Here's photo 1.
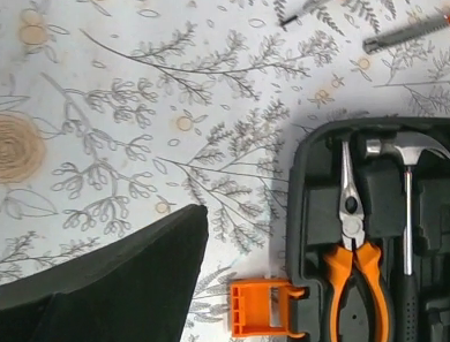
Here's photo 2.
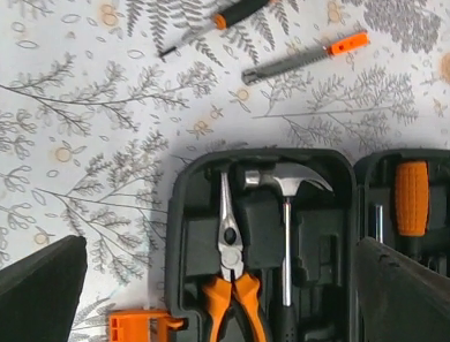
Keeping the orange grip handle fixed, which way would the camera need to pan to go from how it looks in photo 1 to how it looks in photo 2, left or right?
right
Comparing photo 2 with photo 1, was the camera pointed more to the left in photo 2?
no
